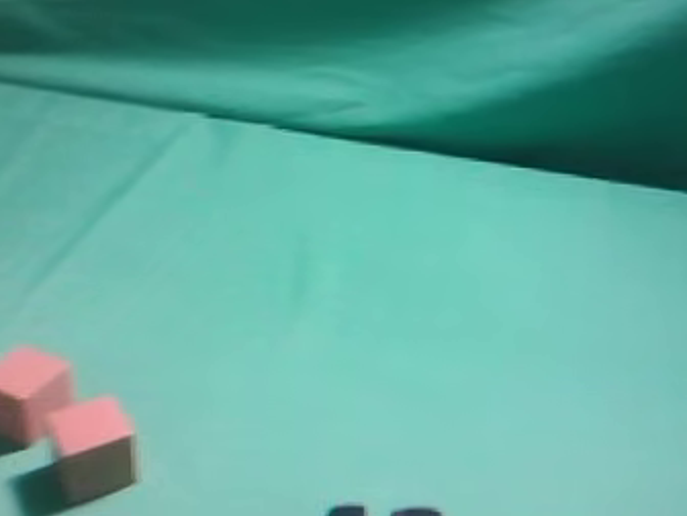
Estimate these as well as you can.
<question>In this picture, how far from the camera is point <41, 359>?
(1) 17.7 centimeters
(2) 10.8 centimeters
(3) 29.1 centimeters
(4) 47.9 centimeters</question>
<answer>4</answer>
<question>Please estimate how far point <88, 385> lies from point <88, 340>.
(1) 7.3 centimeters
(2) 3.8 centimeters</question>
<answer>2</answer>
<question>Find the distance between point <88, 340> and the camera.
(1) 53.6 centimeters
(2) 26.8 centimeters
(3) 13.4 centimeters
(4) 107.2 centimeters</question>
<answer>1</answer>
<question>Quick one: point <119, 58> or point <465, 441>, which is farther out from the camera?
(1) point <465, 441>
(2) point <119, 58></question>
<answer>2</answer>
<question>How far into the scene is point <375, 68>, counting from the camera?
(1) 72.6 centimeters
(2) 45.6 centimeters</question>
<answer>1</answer>
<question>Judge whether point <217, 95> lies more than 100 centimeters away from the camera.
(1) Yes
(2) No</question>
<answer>2</answer>
